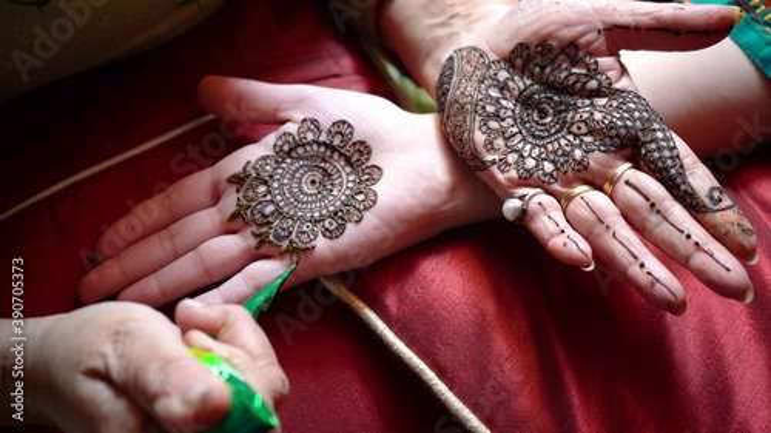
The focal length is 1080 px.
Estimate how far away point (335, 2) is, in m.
0.656
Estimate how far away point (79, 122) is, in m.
0.578
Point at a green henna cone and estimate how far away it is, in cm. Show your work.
Location: (269, 293)
Edge pixels: (250, 313), (296, 256)
Size in pixels = sqrt((296 - 250)^2 + (313 - 256)^2) = 73 px
Real size: about 3.3 cm
Depth = focal length * real size / size in pixels = 1080 * 3.3 / 73 = 48.8 cm
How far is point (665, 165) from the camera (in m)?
0.501
